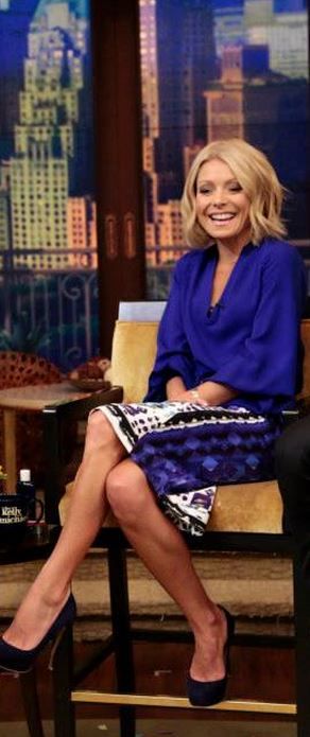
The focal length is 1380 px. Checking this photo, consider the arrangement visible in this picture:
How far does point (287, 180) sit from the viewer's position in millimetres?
6586

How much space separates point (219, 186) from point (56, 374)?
298 cm

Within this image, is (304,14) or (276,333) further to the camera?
(304,14)

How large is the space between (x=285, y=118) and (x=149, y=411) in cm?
410

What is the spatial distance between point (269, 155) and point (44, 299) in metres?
1.30

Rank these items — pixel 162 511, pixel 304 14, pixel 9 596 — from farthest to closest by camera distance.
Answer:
1. pixel 304 14
2. pixel 9 596
3. pixel 162 511

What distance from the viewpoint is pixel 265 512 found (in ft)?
8.94

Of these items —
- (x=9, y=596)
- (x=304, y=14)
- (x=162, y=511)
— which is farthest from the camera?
(x=304, y=14)

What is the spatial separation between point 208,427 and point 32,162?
4196 millimetres

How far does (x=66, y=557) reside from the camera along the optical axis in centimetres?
263

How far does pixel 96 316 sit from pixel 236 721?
3734mm

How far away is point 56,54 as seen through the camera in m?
6.71

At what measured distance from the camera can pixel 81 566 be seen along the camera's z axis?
4.04m

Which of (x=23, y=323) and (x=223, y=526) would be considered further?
(x=23, y=323)

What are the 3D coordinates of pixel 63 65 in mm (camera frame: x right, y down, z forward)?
(-446, -1476, 6703)

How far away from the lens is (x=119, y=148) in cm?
664

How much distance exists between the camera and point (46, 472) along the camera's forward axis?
2838 millimetres

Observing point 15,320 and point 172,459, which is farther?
point 15,320

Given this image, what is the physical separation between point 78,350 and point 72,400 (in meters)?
3.85

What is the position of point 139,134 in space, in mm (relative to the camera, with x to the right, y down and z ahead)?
(-74, -1132, 6652)

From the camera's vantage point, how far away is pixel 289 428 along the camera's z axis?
8.38ft

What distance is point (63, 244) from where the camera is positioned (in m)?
6.79

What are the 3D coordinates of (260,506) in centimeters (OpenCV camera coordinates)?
(21, 27, 273)
